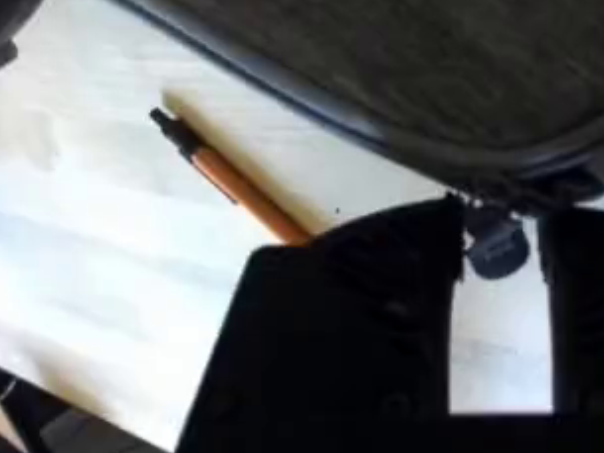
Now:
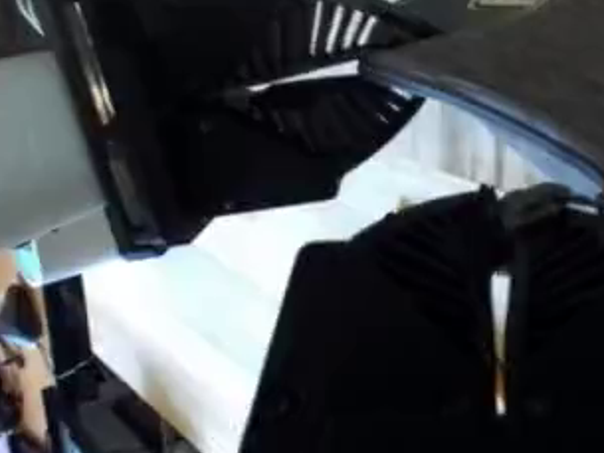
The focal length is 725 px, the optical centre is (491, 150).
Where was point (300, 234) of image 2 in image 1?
[96, 168]
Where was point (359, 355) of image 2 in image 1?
on the gripper
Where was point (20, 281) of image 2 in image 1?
out of view
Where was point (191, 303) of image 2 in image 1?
[41, 279]
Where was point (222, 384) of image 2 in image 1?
[101, 349]
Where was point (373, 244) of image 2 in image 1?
on the gripper
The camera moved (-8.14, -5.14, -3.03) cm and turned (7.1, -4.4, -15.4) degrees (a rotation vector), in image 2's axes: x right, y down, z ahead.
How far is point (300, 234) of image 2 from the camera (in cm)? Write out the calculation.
In image 1: (96, 168)
Lens distortion: small
Corrected for the turn = (96, 168) rotated by (-7.1, 4.4, 15.4) degrees = (161, 160)
Parallax in x = 161 - 300 = -139 px
Pixels from centre = 161 - 491 = -330 px
Depth = (focal length * move right - pixels from centre * move ahead) / parallax = (725 * (-8.14) - (-330) * (-3.03)) / (-139) = (-5901.5 - 999.9) / (-139) = -6901.4 / (-139) = 49.7 cm
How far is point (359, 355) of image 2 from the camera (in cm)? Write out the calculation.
In image 1: it moves with the camera, so can't triangulate
Estimated depth ≈ 12.0 cm
